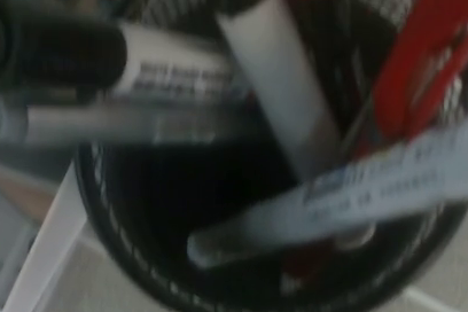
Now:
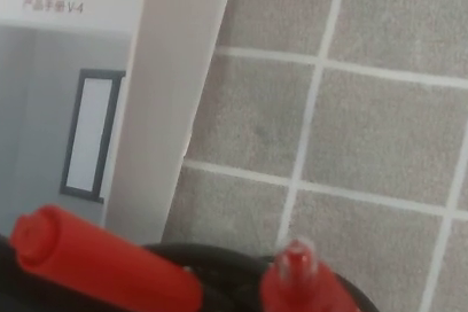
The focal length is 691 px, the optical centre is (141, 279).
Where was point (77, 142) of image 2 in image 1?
out of view
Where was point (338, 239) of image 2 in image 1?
hidden
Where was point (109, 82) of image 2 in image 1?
out of view
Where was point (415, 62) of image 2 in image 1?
out of view
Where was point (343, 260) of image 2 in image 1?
hidden
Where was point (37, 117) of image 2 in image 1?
out of view
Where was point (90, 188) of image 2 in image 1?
out of view
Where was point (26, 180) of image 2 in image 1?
out of view
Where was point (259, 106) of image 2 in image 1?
out of view
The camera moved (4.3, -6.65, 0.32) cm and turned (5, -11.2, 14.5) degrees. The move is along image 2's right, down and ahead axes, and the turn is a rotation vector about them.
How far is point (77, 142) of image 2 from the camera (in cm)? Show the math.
Match in image 1: out of view, so can't triangulate
Depth ≈ 24.6 cm
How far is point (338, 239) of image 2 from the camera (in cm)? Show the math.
Match in image 1: hidden, so can't triangulate
Depth ≈ 22.4 cm
